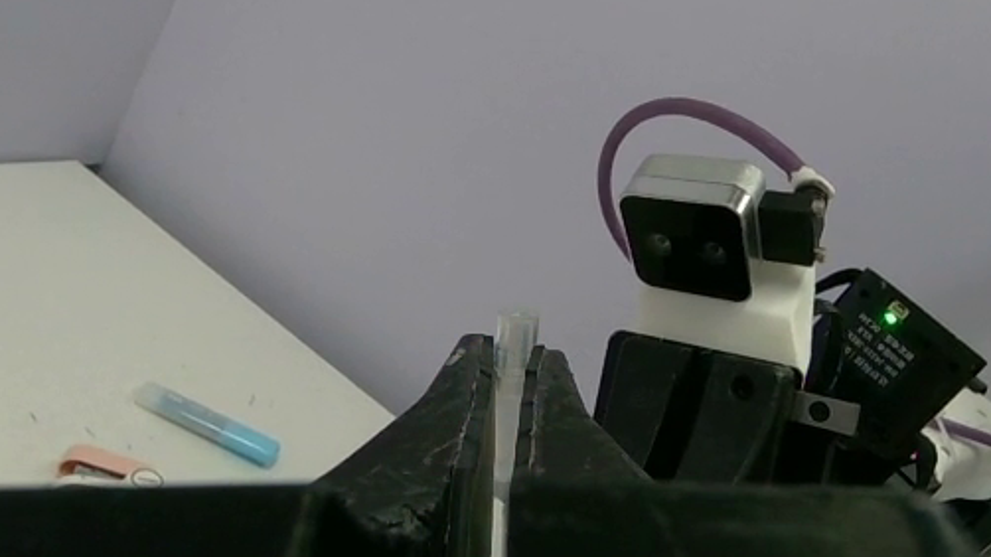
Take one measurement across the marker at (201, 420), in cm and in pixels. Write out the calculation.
Actual span ~ 12.4 cm
Endpoints: (138, 389), (278, 459)
Span in the image = sqrt((278 - 138)**2 + (459 - 389)**2) = 157 px
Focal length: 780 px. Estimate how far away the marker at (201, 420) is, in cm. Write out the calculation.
Depth = focal length * actual span / span in the image = 780 * 12.4 / 157 = 61.6 cm
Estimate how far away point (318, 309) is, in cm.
84.4
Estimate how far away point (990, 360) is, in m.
0.674
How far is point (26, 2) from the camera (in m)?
0.677
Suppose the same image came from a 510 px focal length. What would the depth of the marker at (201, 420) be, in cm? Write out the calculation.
Depth = focal length * actual span / span in the image = 510 * 12.4 / 157 = 40.3 cm
